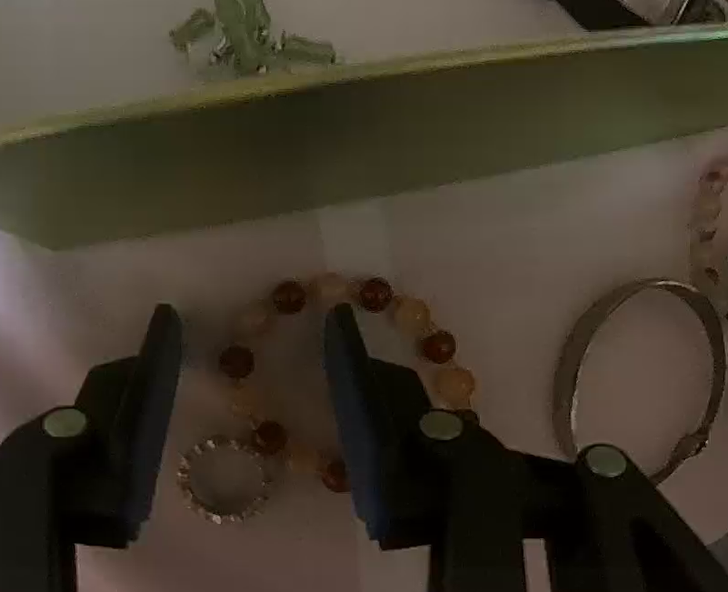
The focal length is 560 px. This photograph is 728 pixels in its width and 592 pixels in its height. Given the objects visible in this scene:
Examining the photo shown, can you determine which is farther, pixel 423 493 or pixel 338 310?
pixel 338 310

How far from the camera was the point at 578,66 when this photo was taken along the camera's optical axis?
7.2 cm

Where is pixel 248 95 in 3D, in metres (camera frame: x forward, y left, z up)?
(0.060, 0.013, 0.023)

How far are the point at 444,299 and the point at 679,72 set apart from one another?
0.245 feet

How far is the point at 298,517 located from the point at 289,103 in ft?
0.33

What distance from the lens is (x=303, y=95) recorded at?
6.3cm

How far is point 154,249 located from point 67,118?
72mm

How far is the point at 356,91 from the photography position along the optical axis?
65mm

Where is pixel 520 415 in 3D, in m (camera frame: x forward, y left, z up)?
(0.136, -0.040, -0.031)

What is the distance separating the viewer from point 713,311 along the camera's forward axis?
147mm

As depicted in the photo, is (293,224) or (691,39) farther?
(293,224)

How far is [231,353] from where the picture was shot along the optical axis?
0.13m

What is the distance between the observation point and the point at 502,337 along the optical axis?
13.7 centimetres

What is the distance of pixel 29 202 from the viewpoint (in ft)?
0.26

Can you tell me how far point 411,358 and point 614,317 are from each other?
58 millimetres

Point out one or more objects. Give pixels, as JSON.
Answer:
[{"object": "amber bead bracelet", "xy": [375, 295]}]

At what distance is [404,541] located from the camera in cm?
7.8

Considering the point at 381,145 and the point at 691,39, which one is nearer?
the point at 691,39
